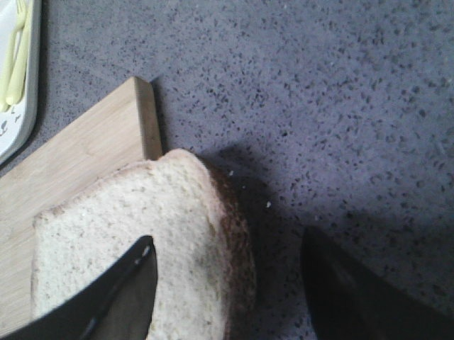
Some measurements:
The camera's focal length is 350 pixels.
1. In 3D, how far are the fingertips from the plate at pixel (23, 122)?
28.1 centimetres
2. The gripper tips — how far from the bread at pixel (169, 198)?
5.3 centimetres
3. What distance is the cutting board at pixel (115, 134) from the robot's fingertips?
14.0 centimetres
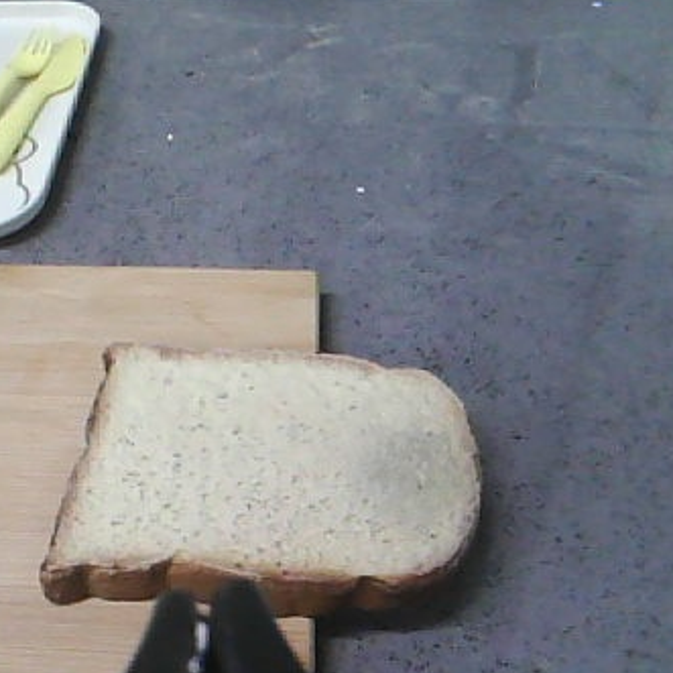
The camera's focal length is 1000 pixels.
4. In 3D, how far are the fingertips from the bread at pixel (316, 478)?
22.5 centimetres
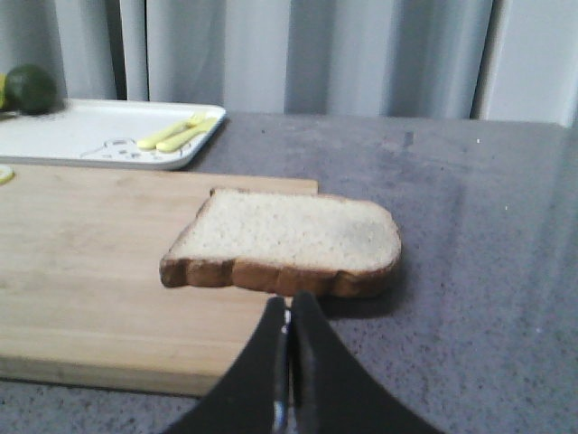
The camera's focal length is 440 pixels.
5. In 3D, how far are the fingertips from the cutting board at pixel (88, 316)?
16.0 centimetres
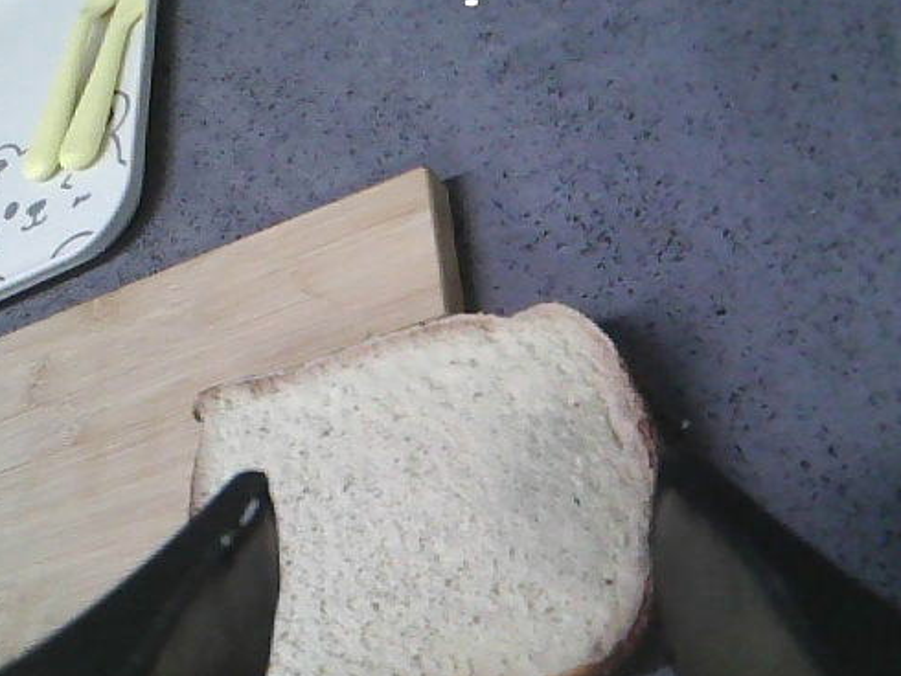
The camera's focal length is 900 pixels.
6. In 3D, how far are the fingertips from the cutting board at pixel (32, 456)?
27.3 centimetres
